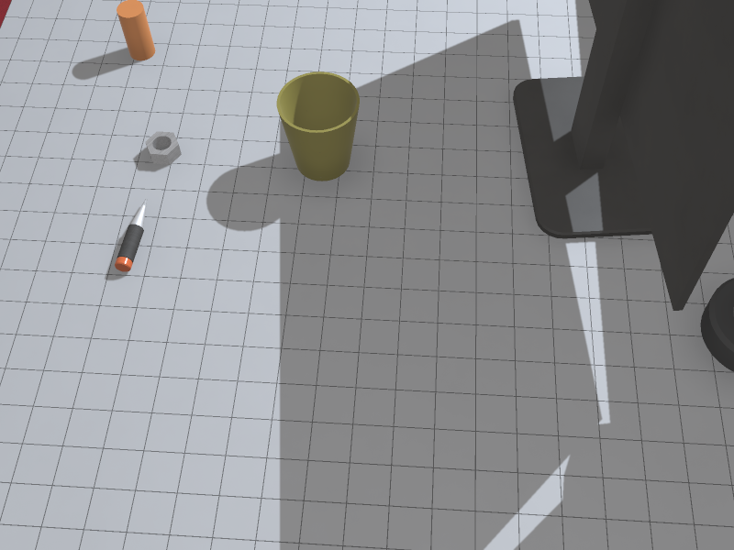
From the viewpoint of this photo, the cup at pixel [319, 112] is 38.8 inches away.
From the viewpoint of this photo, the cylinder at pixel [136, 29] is 41.4 inches away.
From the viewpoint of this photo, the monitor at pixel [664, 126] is 31.0 inches away.
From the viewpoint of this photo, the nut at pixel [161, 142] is 39.8 inches away.
